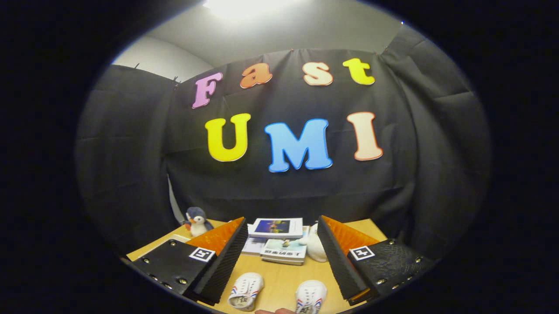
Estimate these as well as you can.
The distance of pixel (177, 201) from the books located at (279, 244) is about 44 inches.
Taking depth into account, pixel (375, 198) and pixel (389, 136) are 16 inches apart.
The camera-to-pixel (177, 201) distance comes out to 40 inches.
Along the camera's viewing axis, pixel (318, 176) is 29 inches out.
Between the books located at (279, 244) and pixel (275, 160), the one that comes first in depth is the books located at (279, 244).
